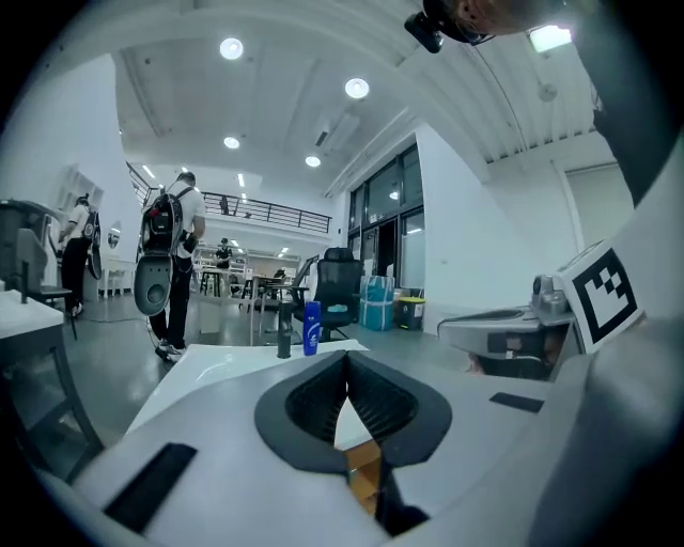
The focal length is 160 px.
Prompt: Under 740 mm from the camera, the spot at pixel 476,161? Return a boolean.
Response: false

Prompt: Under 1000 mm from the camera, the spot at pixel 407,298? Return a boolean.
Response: false

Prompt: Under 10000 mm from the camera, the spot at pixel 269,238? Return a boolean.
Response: true

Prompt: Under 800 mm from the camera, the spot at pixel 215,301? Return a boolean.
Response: false

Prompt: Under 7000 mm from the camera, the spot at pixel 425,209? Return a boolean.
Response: true

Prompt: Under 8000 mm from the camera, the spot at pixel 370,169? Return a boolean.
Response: true

